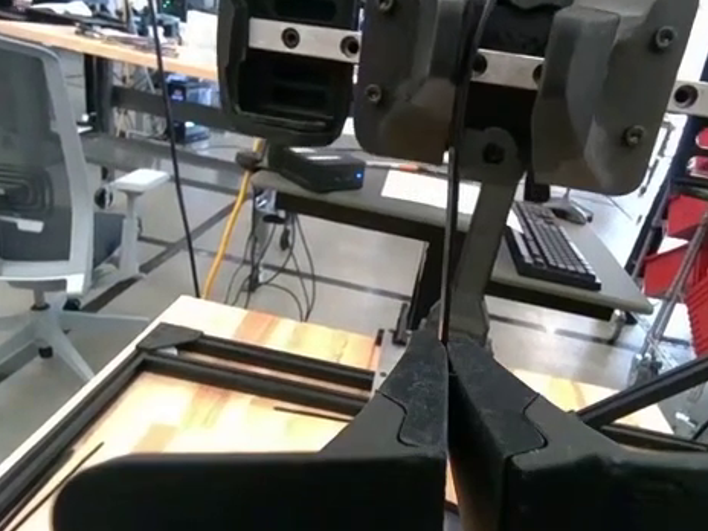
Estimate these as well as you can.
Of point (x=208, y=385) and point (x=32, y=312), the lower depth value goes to point (x=208, y=385).
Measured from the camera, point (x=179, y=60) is 224 centimetres away.
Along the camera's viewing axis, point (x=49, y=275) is 152 centimetres out.
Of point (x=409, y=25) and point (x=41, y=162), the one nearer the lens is point (x=409, y=25).
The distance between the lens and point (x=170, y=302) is 236 centimetres.
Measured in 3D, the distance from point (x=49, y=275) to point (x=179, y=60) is 117 centimetres.
